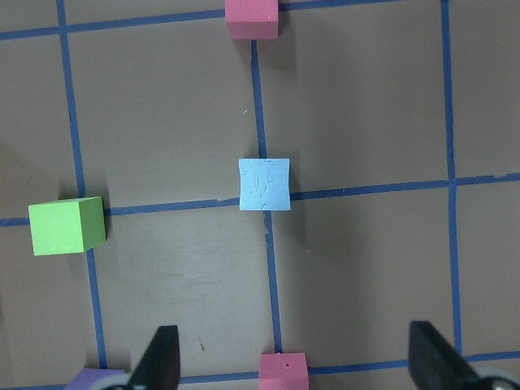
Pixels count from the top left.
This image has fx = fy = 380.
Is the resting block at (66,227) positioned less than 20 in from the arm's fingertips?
Yep
